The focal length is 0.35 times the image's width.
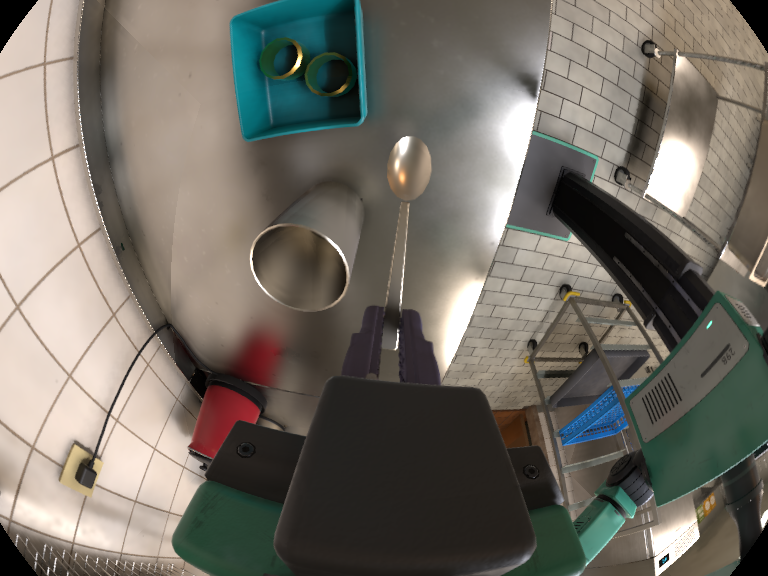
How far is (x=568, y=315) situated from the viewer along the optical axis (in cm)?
155.5

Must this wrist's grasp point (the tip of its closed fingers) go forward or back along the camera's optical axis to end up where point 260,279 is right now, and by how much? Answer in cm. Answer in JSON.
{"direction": "forward", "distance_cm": 5.3}

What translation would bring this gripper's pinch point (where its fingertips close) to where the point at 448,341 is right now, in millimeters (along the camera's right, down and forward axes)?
(100, 67, 258)

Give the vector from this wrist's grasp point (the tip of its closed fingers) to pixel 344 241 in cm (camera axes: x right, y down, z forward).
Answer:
(-3.5, -5.6, 4.0)

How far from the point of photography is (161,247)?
13.59 inches

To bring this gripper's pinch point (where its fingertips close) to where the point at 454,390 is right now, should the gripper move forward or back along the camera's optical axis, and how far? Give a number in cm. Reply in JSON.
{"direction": "back", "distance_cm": 12.1}

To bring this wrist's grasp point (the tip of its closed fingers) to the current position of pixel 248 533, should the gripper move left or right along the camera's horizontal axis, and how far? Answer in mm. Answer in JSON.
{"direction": "left", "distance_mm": 29}

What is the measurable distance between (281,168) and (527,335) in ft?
6.122

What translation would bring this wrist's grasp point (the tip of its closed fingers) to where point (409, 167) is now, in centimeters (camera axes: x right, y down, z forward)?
(1.1, -9.5, -0.9)

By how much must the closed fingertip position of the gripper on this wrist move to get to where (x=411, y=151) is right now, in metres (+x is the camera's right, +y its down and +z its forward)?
(0.013, -0.106, -0.011)

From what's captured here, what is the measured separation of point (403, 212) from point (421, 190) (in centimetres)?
1.8

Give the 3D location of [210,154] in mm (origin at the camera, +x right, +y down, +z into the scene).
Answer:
(-212, -163, 256)

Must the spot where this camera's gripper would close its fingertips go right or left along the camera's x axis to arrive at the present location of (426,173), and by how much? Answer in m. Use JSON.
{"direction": "right", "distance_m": 0.021}

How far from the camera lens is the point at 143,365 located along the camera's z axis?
40.1 centimetres

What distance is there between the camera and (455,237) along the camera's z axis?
1.021ft

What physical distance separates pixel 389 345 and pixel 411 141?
0.130m

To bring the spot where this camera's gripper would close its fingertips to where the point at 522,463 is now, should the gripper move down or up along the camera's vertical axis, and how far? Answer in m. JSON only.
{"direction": "down", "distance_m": 0.024}

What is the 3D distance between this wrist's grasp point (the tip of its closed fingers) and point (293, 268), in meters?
0.143

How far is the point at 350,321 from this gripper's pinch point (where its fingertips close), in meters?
0.252

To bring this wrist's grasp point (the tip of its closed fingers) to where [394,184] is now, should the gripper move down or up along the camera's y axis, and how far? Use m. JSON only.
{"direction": "up", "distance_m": 0.083}
